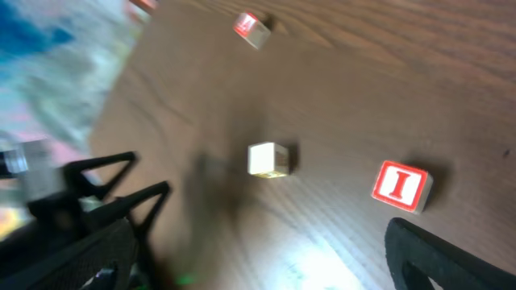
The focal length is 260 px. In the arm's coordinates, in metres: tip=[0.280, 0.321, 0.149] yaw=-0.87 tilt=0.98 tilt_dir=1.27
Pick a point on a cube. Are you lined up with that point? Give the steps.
Cube: at (404, 181)
Spot straight below the gripper: (377, 239)
Error right in the image ≈ 0.031 m
Error up in the image ≈ 0.039 m
Image right, in the arm's axes = (cos(yaw), sin(yaw)) = (cos(-0.87), sin(-0.87)) = (0.645, -0.764)
Image up, in the arm's axes = (-sin(yaw), cos(yaw)) = (0.764, 0.645)
Move = error right × image right + error up × image up = 0.031 × (0.645, -0.764) + 0.039 × (0.764, 0.645) = (0.050, 0.001) m
Target = tip + move = (0.280, 0.321) + (0.050, 0.001) = (0.330, 0.322) m
Length of the move = √(0.050² + 0.001²) = 0.050 m
Lined up (within 0.02 m)? 0.050 ≥ 0.02, so no
